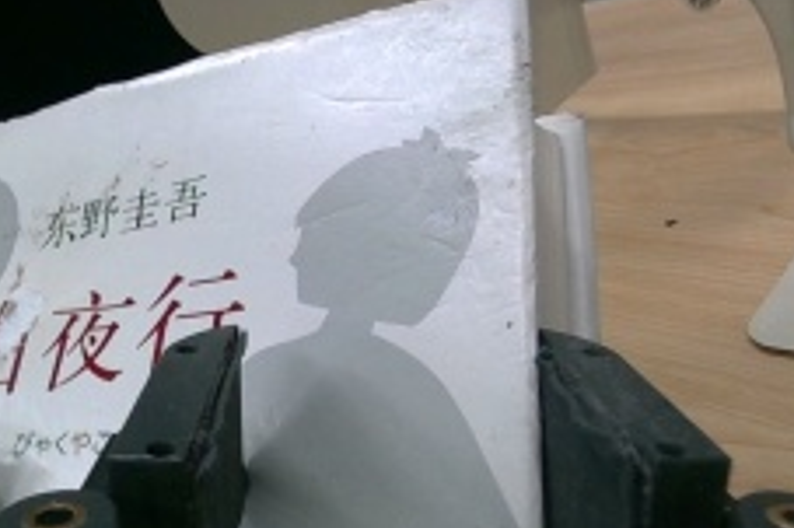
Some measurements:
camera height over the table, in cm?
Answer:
approx. 15.7 centimetres
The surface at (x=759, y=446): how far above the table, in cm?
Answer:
approx. 0.0 centimetres
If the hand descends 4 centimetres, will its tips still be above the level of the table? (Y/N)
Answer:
Y
